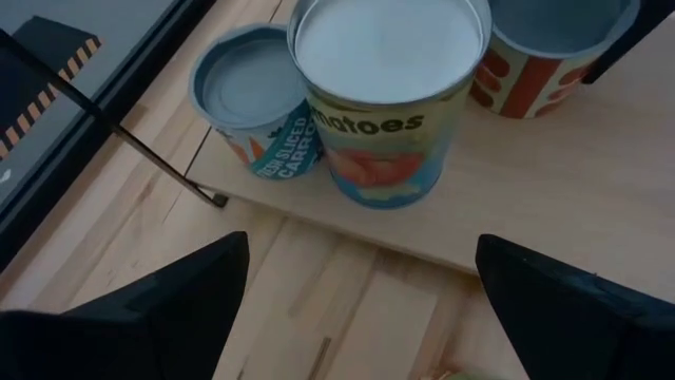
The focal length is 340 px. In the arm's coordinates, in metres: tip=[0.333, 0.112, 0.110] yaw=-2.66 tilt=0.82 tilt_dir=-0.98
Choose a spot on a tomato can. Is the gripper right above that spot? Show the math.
Tomato can: pixel (389, 100)
Spot straight below the gripper: (379, 307)
Error right in the image ≈ 0.009 m
Error up in the image ≈ 0.041 m
Image right, in the arm's axes = (cos(yaw), sin(yaw)) = (cos(-2.66), sin(-2.66)) = (-0.886, -0.463)
Image up, in the arm's axes = (-sin(yaw), cos(yaw)) = (0.463, -0.886)
Move = error right × image right + error up × image up = 0.009 × (-0.886, -0.463) + 0.041 × (0.463, -0.886) = (0.011, -0.040) m
Goal = tip + move = (0.333, 0.112) + (0.011, -0.040) = (0.344, 0.072) m
Distance to move = √(0.011² + (-0.040)²) = 0.041 m
Lined up (within 0.02 m)? 0.041 ≥ 0.02, so no
